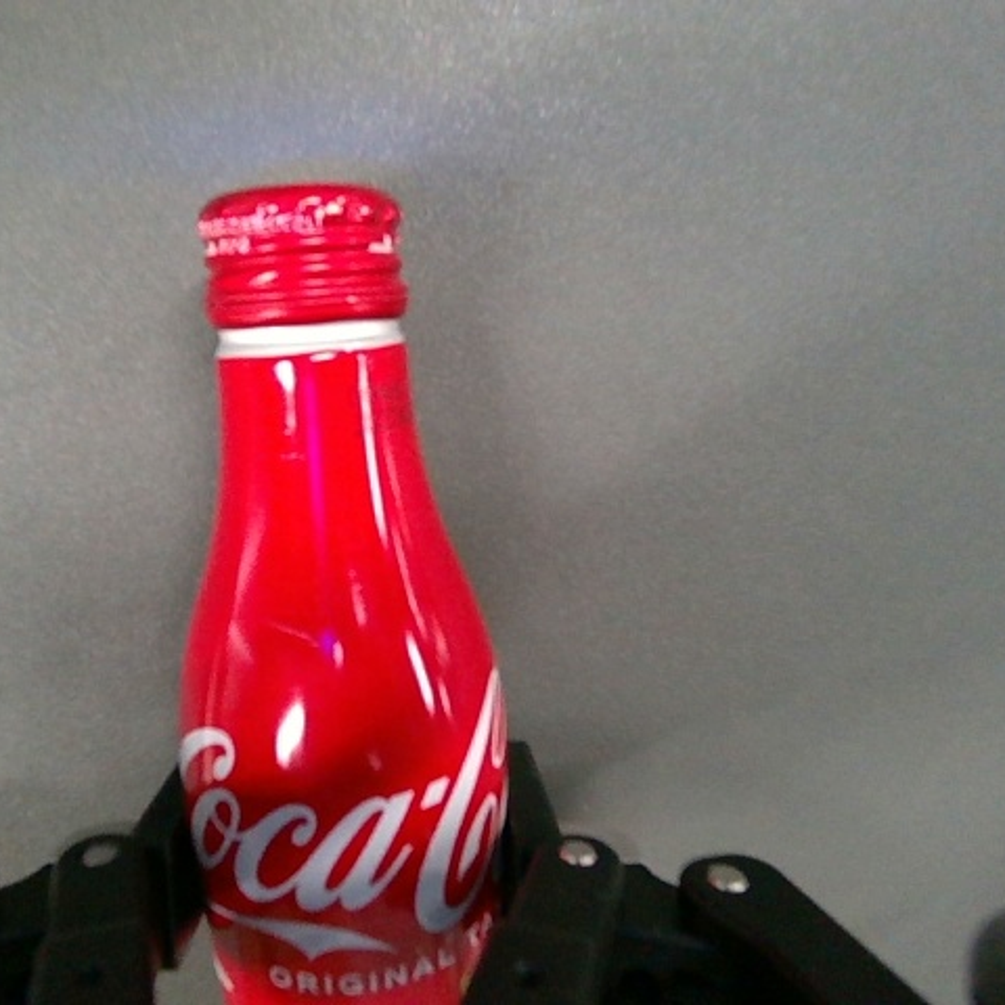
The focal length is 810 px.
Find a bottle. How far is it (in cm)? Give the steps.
Location: (342, 754)
Edge pixels: (199, 594), (472, 594)
Apparent size = 472 - 199 = 273 px
True size ≈ 4.1 cm
Distance = focal length × true size / apparent size = 810 × 4.1 / 273 = 12.2 cm
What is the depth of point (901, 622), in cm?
16.7
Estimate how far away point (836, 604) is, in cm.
16.4
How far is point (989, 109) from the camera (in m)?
0.145
